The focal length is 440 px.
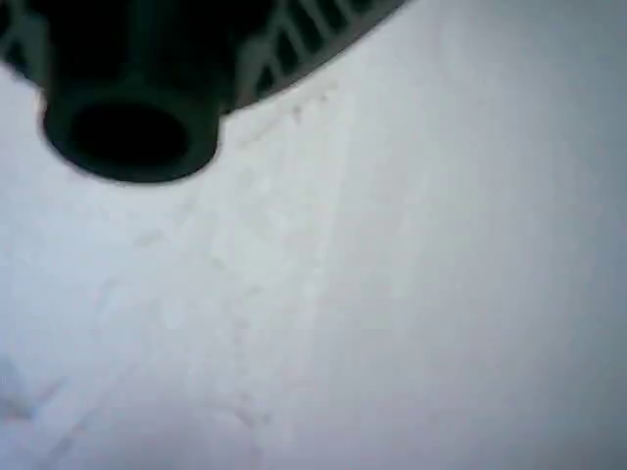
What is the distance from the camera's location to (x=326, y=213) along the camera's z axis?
0.208 meters

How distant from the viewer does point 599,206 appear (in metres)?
0.201

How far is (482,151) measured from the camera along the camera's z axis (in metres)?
0.192

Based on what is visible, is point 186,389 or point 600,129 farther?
point 186,389

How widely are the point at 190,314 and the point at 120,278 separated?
40 millimetres

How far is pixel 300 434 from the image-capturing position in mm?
269

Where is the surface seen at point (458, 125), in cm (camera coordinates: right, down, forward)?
(6.3, -4.3, 18.8)

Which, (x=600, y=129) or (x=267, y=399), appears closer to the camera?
(x=600, y=129)

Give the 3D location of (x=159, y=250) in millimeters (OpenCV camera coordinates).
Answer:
(-73, 11, 219)

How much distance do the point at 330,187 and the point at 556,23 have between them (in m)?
0.109

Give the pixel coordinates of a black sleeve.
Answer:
(128,132)

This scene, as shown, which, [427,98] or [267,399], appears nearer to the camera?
[427,98]

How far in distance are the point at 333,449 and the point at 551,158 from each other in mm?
205

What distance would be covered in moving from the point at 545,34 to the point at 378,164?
0.262 feet

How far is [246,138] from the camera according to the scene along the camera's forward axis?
19.4cm

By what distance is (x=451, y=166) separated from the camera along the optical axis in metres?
0.196

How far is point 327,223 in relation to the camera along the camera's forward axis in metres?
0.210

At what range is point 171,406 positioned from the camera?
0.262 metres
